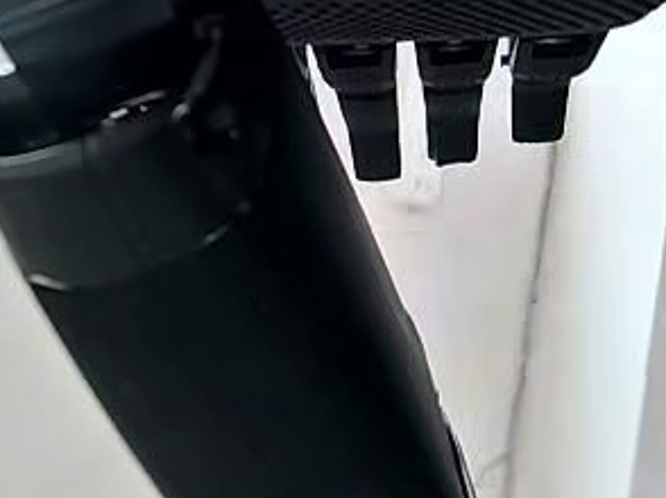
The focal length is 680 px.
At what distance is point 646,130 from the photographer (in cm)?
40.3

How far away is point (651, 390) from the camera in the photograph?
13.46 inches

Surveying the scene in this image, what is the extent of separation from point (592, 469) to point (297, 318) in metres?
0.42

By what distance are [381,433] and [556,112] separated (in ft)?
0.32

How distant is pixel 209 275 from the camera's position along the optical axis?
6.3 centimetres

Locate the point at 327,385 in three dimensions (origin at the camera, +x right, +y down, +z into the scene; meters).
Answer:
(0.000, 0.014, 0.072)

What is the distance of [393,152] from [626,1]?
0.08m

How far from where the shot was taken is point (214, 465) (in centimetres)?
7.6

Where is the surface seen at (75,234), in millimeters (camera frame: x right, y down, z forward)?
(-22, -1, 61)

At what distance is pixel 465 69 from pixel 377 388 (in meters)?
0.08

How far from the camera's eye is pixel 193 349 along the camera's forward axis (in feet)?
0.22

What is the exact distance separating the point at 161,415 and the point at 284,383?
0.01 metres

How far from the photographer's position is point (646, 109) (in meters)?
0.41

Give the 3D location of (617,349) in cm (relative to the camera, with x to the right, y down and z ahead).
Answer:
(17.1, 6.1, 40.6)

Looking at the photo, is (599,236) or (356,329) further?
(599,236)

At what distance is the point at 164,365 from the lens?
2.71 inches

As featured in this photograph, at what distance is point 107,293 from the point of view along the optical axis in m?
0.07

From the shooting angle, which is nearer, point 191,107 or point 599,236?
point 191,107

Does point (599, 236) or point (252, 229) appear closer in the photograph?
point (252, 229)

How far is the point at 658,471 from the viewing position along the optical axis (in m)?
0.34

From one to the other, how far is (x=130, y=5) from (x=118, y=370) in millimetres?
35
